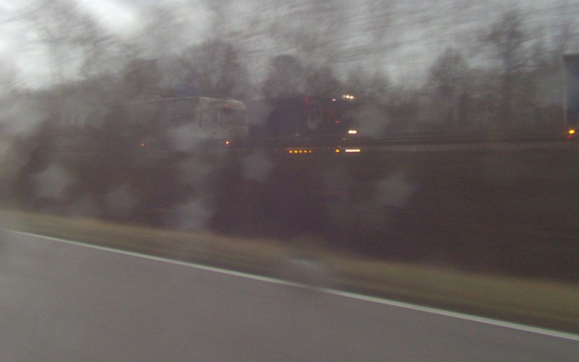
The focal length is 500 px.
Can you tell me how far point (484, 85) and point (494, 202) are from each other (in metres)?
2.25

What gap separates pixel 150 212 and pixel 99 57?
19.0 ft

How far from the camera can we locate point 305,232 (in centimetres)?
1103

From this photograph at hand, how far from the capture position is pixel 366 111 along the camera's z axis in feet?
36.2

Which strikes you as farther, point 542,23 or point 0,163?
point 0,163

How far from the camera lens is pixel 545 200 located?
8.83m

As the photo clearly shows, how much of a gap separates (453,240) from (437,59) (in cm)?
466

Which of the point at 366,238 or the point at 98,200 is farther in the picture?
the point at 98,200

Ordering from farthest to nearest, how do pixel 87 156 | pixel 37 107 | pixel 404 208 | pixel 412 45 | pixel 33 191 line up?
pixel 37 107, pixel 33 191, pixel 87 156, pixel 412 45, pixel 404 208

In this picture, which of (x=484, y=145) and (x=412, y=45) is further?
(x=412, y=45)

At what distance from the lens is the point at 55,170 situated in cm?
1699

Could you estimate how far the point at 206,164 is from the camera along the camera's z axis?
12.6m

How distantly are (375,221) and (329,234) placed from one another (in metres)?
0.98

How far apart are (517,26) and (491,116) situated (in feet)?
9.72

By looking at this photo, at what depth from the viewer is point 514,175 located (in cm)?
907

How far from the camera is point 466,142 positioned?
10222 millimetres

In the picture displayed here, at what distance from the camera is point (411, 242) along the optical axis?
10.0 m

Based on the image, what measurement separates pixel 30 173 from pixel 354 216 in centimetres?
1323

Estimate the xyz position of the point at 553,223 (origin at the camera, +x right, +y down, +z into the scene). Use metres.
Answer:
(4.18, 0.65, 8.71)

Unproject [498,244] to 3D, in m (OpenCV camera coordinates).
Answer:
(3.52, 1.03, 9.17)

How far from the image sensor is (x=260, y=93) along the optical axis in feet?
43.2

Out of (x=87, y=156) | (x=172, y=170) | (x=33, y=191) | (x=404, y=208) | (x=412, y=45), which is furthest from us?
(x=33, y=191)

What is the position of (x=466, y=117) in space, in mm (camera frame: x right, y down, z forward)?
(3366, -1215, 10140)
